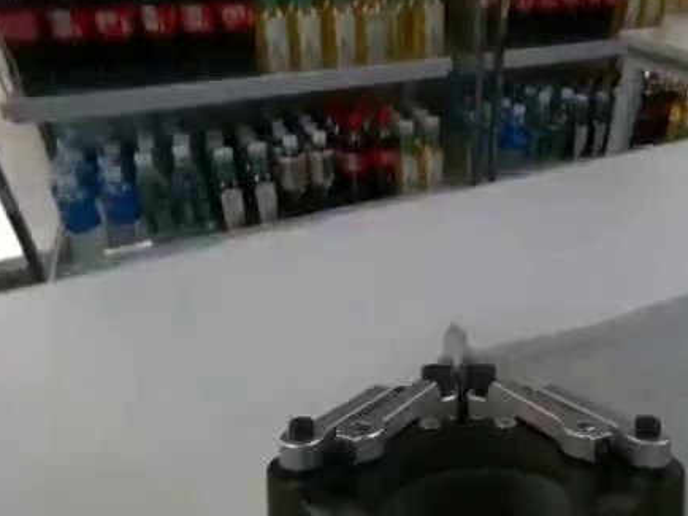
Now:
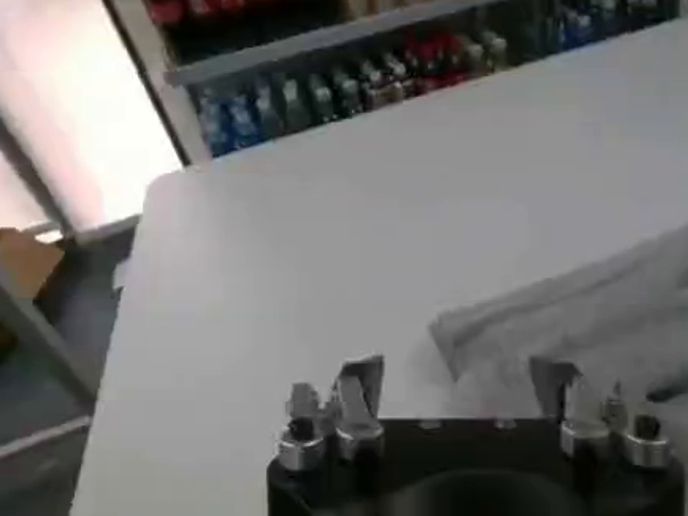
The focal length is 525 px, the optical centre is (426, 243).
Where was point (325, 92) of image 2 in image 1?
[226, 153]
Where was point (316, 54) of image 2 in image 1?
[219, 105]
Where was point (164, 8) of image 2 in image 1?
[11, 20]
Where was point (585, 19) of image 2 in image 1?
[521, 108]
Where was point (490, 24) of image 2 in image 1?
[422, 99]
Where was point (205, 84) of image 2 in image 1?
[65, 123]
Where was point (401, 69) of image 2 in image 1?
[321, 136]
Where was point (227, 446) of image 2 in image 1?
out of view
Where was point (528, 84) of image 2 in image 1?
[538, 208]
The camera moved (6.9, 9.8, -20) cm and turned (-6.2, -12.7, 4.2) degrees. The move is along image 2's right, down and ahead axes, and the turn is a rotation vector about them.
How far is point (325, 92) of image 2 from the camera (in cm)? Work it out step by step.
Same point in image 1: (226, 153)
Lens distortion: small
With the camera's turn undone = (226, 153) rotated by (6.2, 12.7, -4.2) degrees = (340, 110)
Disparity in y = 110 - 92 = 18 px
Pixels from centre = 110 - 243 = -133 px
Depth = (focal length * move down - pixels from centre * move ahead) / disparity = (525 * 9.8 - (-133) * (-20)) / 18 = (5145 - 2660) / 18 = 2485 / 18 = 138.1 cm
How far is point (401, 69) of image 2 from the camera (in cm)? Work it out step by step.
Same point in image 1: (321, 136)
Lens distortion: small
With the camera's turn undone = (321, 136) rotated by (6.2, 12.7, -4.2) degrees = (428, 82)
Disparity in x = 428 - 401 = 27 px
Pixels from centre = 428 - 426 = 2 px
Depth = (focal length * move right - pixels from centre * move ahead) / disparity = (525 * 6.9 - 2 * (-20)) / 27 = (3622.5 - (-40)) / 27 = 3662.5 / 27 = 135.6 cm
